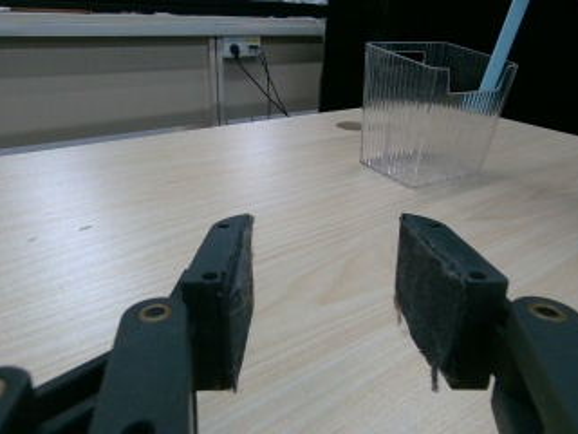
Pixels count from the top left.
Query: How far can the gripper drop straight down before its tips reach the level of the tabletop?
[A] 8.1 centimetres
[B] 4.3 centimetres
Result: [A]
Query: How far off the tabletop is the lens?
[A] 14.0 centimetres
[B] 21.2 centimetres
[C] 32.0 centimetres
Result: [A]
